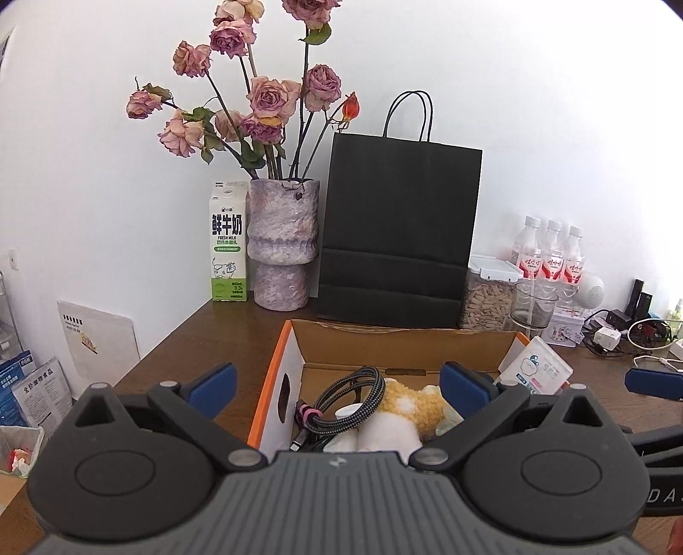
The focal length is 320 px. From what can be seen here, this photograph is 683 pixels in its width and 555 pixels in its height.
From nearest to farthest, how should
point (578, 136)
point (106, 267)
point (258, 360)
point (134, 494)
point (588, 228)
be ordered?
point (134, 494), point (258, 360), point (578, 136), point (588, 228), point (106, 267)

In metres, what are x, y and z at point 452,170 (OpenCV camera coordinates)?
(0.184, -0.188, 0.473)

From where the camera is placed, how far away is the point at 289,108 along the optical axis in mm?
402

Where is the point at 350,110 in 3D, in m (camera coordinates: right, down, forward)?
(0.015, -0.229, 0.372)

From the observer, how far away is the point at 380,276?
1.791 ft

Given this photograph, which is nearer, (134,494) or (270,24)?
(134,494)

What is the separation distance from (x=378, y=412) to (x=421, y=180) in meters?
0.373

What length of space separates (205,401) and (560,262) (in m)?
0.690

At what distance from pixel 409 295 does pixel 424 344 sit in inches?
5.83

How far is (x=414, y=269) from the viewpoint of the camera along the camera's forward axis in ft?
1.751

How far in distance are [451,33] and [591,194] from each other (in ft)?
1.541

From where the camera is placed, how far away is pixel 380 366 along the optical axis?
16.76 inches

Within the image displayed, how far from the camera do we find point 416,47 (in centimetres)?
49.8

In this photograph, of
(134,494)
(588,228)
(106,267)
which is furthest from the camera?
(106,267)

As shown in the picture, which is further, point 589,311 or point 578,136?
point 589,311

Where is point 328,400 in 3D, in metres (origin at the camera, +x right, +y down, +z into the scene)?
(-0.011, 0.122, 0.325)

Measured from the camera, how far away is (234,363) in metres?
0.422

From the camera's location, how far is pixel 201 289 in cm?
72.3

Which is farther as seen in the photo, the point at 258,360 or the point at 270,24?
the point at 270,24

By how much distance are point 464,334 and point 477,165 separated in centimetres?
27.0

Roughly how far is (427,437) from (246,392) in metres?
0.219

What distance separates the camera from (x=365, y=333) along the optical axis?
409 millimetres

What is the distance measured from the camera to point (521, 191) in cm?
56.7
